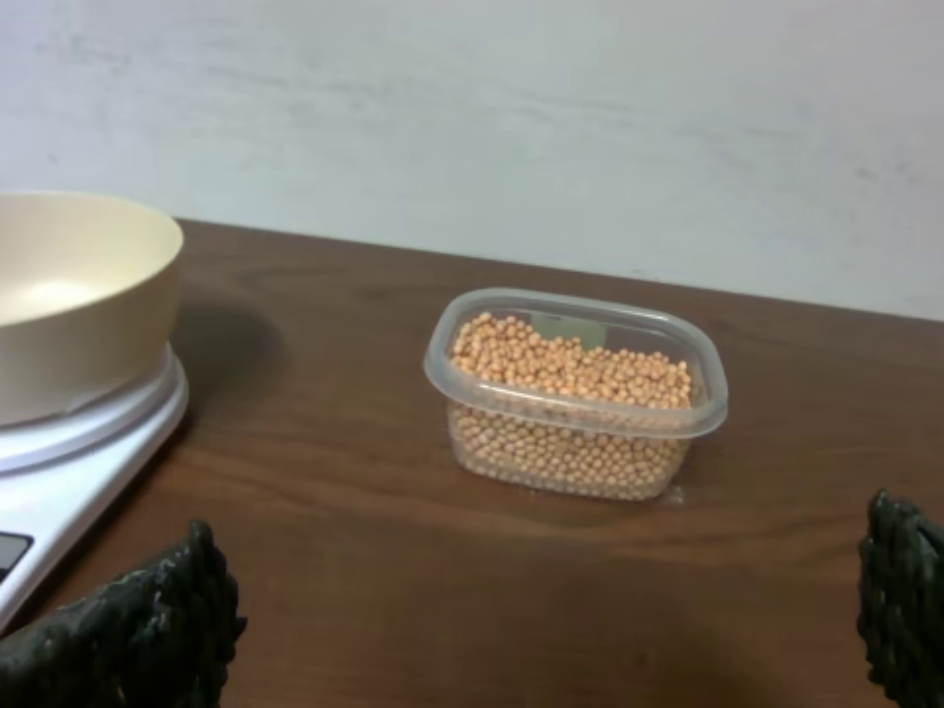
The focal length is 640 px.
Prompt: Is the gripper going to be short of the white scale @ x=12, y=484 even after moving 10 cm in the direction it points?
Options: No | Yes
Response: Yes

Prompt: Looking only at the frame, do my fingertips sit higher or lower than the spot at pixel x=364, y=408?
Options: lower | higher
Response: lower

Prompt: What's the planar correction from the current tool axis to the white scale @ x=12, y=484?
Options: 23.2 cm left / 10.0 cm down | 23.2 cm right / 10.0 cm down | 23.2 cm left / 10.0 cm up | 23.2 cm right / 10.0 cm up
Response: 23.2 cm left / 10.0 cm down

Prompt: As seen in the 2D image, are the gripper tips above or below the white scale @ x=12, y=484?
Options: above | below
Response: below

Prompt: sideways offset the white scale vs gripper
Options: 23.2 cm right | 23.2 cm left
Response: 23.2 cm left

